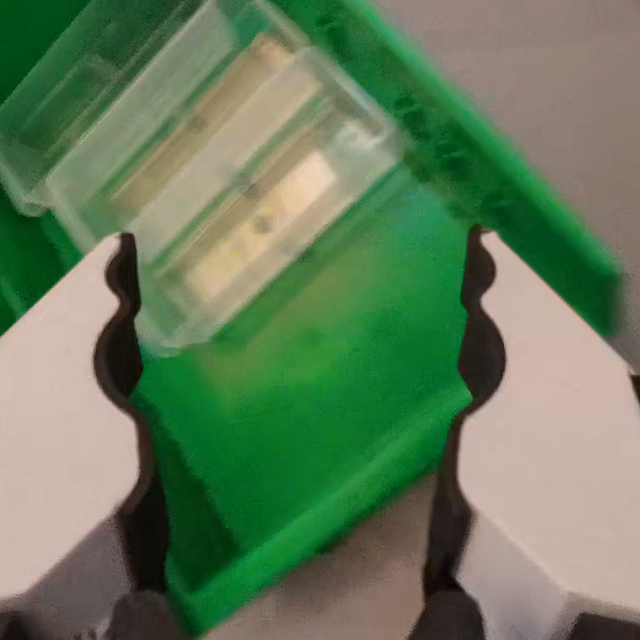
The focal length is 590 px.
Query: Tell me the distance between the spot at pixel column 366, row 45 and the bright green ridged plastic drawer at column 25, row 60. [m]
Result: Roughly 0.205 m.
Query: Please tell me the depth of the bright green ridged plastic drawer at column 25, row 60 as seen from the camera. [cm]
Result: Roughly 30.4 cm.
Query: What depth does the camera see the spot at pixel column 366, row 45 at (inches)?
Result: Roughly 8.1 in.
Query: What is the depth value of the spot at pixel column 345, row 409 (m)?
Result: Roughly 0.282 m.
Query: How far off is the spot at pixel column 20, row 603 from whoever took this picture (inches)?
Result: Roughly 2.4 in.
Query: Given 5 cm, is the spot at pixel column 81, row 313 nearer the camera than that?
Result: No.
